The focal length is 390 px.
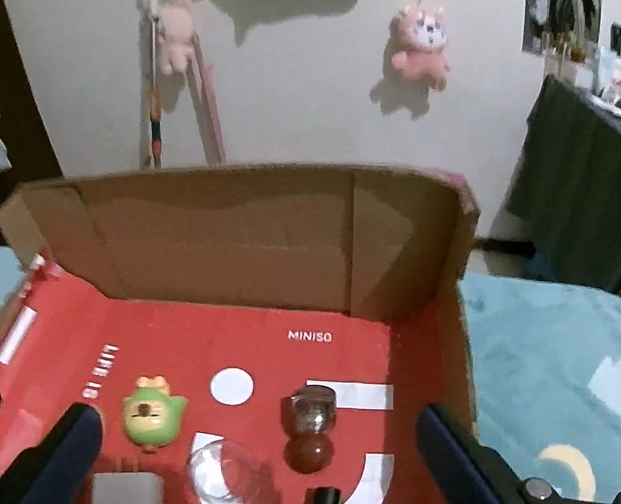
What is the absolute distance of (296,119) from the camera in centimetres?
122.7

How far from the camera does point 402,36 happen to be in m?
0.954

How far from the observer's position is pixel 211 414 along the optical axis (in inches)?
10.02

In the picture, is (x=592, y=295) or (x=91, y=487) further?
(x=592, y=295)

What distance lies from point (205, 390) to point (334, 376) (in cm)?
9.7

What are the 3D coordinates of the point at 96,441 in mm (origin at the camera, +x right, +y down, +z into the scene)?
(-62, 55, 91)

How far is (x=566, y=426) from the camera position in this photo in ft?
0.770

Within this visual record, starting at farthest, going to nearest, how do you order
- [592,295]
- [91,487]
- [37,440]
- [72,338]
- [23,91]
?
1. [23,91]
2. [592,295]
3. [72,338]
4. [37,440]
5. [91,487]

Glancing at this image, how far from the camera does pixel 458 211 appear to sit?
23.2cm

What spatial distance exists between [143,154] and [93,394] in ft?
4.182

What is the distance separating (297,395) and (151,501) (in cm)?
11.7

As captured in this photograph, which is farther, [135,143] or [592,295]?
[135,143]

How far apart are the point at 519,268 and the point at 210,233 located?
4.813 ft

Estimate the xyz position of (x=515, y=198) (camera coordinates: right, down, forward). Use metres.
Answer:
(0.756, -0.212, 1.287)

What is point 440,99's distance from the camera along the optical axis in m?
1.127

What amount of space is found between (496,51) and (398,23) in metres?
0.320

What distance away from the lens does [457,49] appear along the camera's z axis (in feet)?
3.304

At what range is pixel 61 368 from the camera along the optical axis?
0.895 ft

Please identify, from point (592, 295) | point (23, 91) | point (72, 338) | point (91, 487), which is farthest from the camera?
point (23, 91)

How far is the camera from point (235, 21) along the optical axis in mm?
1016

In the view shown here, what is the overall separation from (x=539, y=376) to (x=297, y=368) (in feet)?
0.671

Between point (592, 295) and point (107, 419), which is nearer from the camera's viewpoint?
point (107, 419)

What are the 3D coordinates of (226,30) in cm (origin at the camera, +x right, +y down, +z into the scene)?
(-22.9, -68.8, 103.6)
